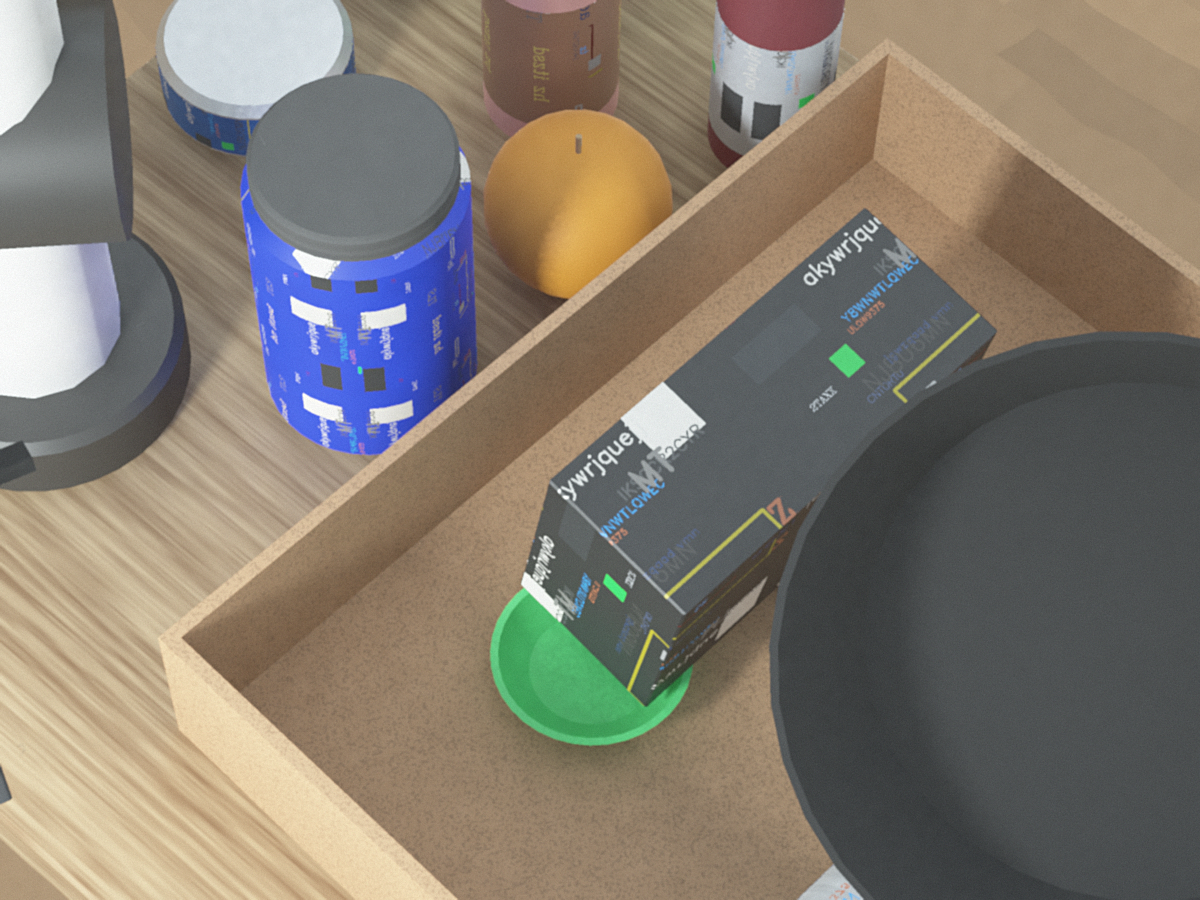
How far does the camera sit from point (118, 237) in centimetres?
113.5

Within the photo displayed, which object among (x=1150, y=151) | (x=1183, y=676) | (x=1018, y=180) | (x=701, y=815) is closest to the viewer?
(x=1183, y=676)

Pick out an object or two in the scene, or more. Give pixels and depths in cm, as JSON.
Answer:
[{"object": "jar", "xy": [360, 258], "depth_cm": 114.4}]

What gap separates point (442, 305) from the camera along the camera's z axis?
119.0 cm

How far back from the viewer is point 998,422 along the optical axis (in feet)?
3.418

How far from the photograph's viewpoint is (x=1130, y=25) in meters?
2.536

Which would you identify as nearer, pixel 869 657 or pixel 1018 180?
pixel 869 657

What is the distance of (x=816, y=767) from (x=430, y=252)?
250 mm

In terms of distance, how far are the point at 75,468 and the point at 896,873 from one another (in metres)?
0.384

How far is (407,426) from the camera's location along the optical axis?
1243 mm

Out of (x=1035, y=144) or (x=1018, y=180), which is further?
(x=1035, y=144)

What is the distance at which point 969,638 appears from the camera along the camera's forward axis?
106.4 cm

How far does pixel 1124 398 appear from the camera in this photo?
103.0 cm

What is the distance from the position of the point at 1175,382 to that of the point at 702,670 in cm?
26.3

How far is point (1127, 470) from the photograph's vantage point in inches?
40.81

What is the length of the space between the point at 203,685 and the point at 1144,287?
41.4cm

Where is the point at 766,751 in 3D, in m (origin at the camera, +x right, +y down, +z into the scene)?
(0.064, 0.116, 1.191)

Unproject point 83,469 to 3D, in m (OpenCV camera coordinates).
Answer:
(-0.207, 0.008, 1.240)
